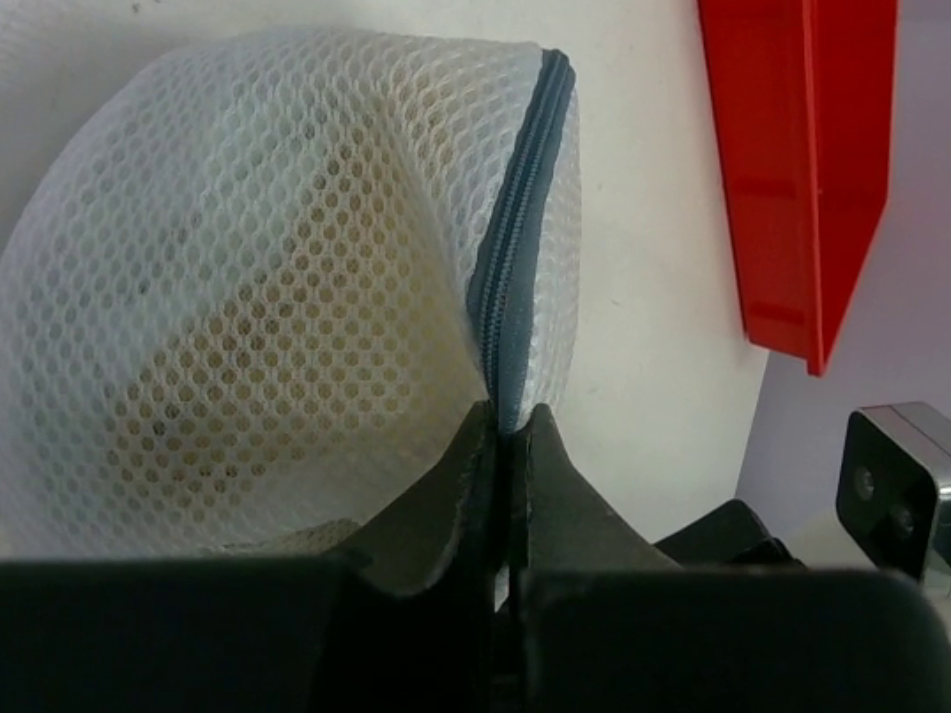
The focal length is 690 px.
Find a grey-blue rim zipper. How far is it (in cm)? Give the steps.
Location: (515, 225)
Edge pixels: (487, 392), (543, 51)
Size in the image = √((543 − 487)² + (392 − 51)²) = 346 px
Physical size ≈ 7.4 cm
Distance from the camera = focal length × physical size / size in the image = 690 × 7.4 / 346 = 14.8 cm
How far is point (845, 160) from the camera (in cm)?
78.7
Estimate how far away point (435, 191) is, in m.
0.137
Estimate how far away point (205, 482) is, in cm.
14.6
